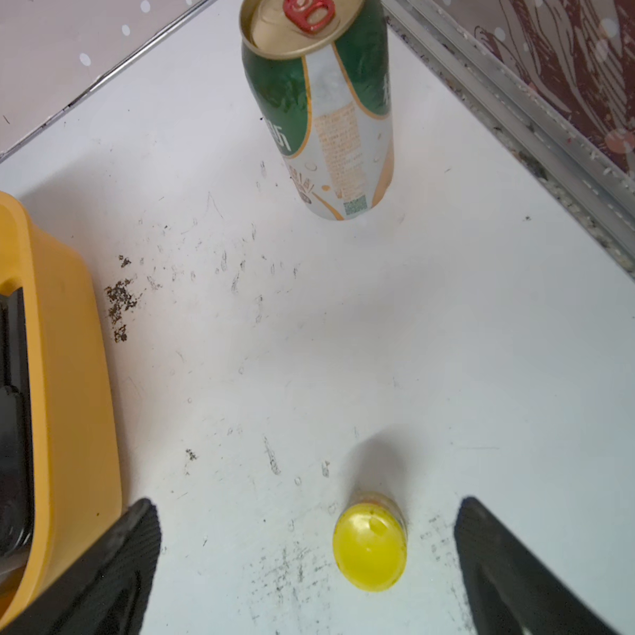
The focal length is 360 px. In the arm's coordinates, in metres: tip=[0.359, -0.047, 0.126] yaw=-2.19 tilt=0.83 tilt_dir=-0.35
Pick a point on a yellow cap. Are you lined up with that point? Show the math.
Yellow cap: at (368, 541)
Where the gripper would land if lowered straight down: (366, 480)
Error right in the image ≈ 0.005 m
Error up in the image ≈ -0.020 m
Image right, in the arm's axes = (cos(yaw), sin(yaw)) = (cos(-2.19), sin(-2.19)) = (-0.580, -0.814)
Image up, in the arm's axes = (-sin(yaw), cos(yaw)) = (0.814, -0.580)
Move = error right * image right + error up * image up = 0.005 * (-0.580, -0.814) + (-0.020) * (0.814, -0.580) = (-0.019, 0.008) m
Goal = tip + move = (0.359, -0.047) + (-0.019, 0.008) = (0.340, -0.039) m
Distance to move = sqrt((-0.019)^2 + 0.008^2) = 0.021 m
Lined up (within 0.02 m)? 0.021 >= 0.02, so no
